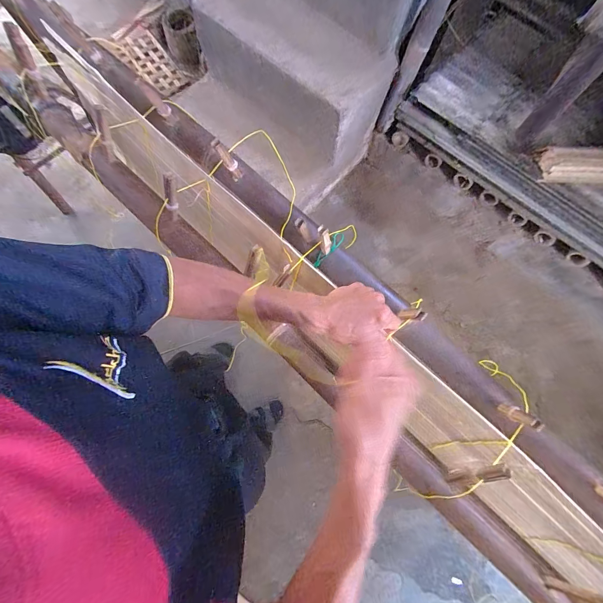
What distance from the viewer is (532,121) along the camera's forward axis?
0.957m

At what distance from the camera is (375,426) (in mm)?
222

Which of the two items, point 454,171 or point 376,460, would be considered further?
point 454,171

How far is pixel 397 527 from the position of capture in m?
1.104

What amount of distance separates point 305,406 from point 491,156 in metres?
1.161

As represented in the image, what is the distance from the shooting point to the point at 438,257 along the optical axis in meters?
1.357

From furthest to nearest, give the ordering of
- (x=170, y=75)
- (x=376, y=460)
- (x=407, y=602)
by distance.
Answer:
(x=170, y=75) > (x=407, y=602) > (x=376, y=460)

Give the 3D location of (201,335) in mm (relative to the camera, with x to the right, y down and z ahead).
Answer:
(-417, 142, 1268)

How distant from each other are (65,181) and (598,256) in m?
2.235

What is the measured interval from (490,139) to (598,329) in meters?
0.869

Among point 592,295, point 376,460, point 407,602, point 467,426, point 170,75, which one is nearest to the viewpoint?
point 376,460

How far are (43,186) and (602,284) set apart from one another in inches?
86.73

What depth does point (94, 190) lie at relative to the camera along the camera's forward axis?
148.6 centimetres

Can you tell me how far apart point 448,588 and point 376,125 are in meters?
1.781

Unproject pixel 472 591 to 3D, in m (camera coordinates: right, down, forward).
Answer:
(0.589, 0.997, 1.042)

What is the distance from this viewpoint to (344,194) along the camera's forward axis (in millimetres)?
1477

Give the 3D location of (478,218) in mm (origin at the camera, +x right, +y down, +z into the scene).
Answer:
(760, -357, 1303)

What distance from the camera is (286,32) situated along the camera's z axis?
3.899 ft

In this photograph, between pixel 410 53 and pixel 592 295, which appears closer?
pixel 410 53

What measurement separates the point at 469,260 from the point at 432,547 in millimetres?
1176

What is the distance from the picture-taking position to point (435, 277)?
52.90 inches

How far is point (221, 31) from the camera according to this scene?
3.776ft
